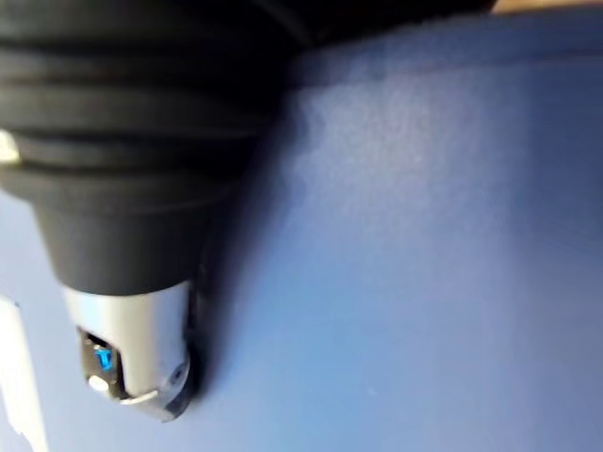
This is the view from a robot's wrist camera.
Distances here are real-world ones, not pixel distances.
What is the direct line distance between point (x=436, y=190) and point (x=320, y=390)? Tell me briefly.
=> approx 11.2 centimeters
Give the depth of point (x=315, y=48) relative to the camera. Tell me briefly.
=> Depth: 10.4 centimeters.
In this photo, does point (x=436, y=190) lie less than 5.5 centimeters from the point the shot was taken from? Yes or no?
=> No.
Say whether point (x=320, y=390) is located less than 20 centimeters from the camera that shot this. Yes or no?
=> Yes.
